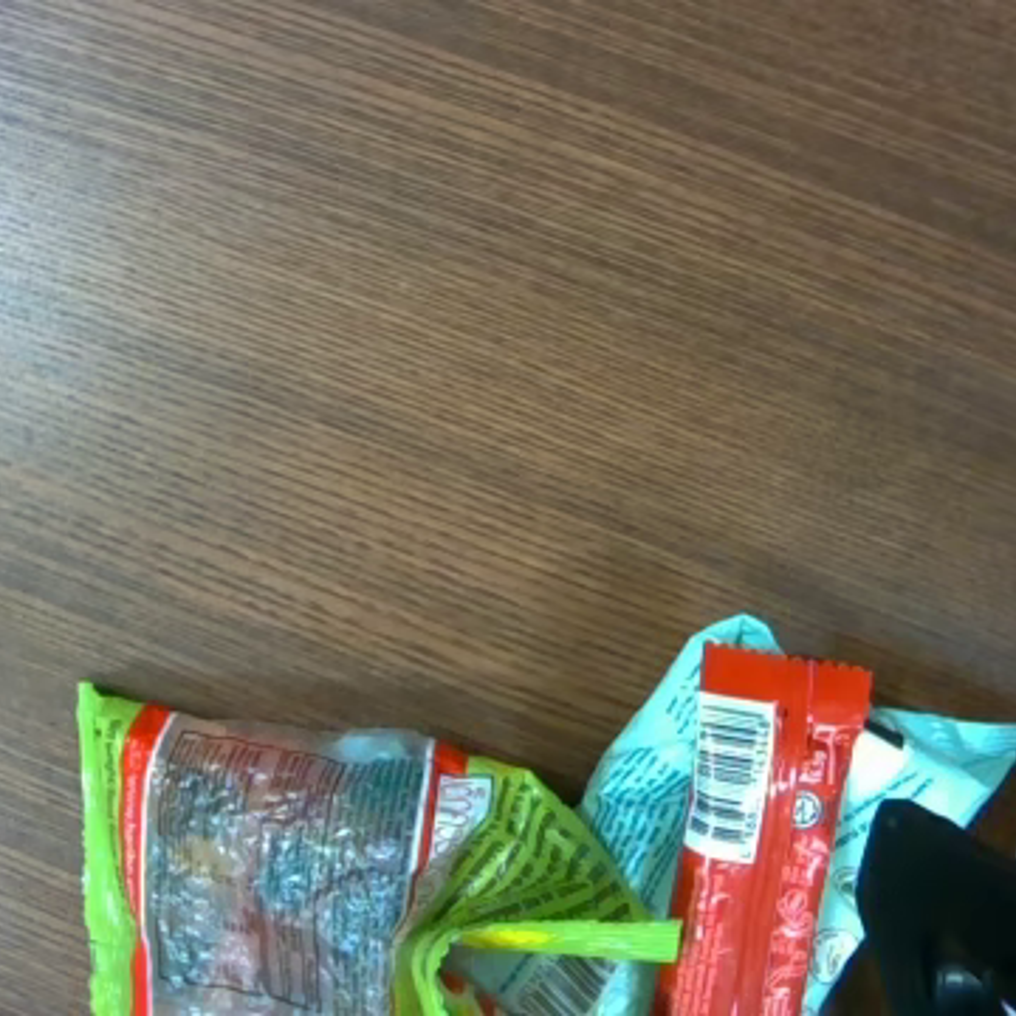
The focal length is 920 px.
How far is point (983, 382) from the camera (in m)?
0.230
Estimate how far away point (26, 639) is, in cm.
23.9
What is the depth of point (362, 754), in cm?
21.7
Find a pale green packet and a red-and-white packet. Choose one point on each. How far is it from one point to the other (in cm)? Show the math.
Pale green packet: pixel (306, 856), depth ≈ 20.4 cm
Red-and-white packet: pixel (783, 704), depth ≈ 18.8 cm
Difference across the image ≈ 10.7 cm
Depth difference = 20.4 − 18.8 = 1.6 cm
Total distance = √(difference across the image² + depth difference²) = √(10.7² + 1.6²) = 10.8 cm
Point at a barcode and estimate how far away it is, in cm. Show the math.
Location: (732, 757)
Opposite edges: (723, 858), (737, 698)
Size in pixels = √((737 − 723)² + (858 − 698)²) = 161 px
Physical size ≈ 3.3 cm
Depth = focal length × physical size ÷ size in pixels = 920 × 3.3 ÷ 161 = 18.9 cm
